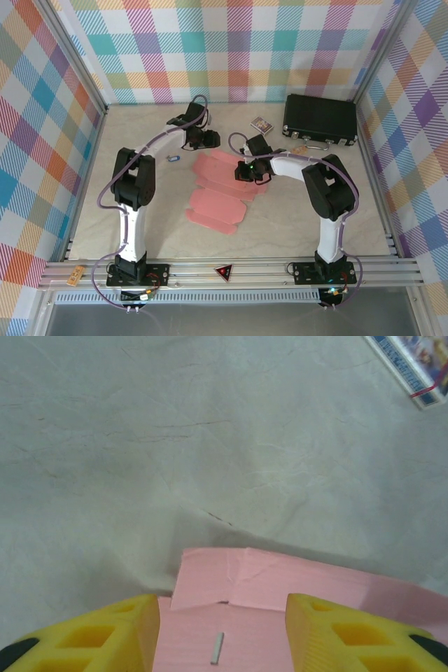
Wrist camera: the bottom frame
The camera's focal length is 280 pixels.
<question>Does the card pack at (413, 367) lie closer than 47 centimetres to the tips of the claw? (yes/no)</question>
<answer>Yes</answer>
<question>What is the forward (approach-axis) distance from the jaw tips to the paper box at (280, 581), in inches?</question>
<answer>3.0 inches</answer>
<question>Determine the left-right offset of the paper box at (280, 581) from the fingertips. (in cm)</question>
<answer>Right by 4.0 centimetres</answer>
